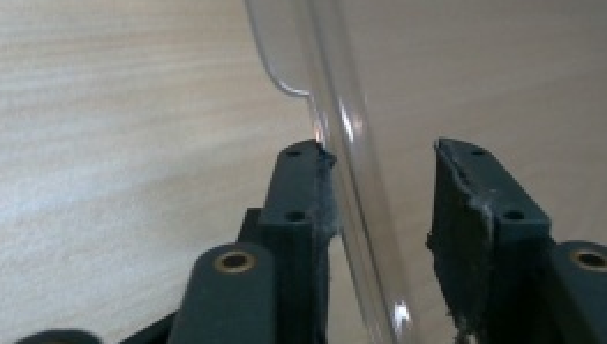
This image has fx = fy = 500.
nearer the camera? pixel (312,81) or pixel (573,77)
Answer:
pixel (312,81)
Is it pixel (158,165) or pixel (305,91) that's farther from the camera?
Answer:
pixel (305,91)
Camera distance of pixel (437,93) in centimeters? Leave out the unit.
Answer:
18.6
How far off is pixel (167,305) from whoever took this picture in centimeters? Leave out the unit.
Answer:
11.1
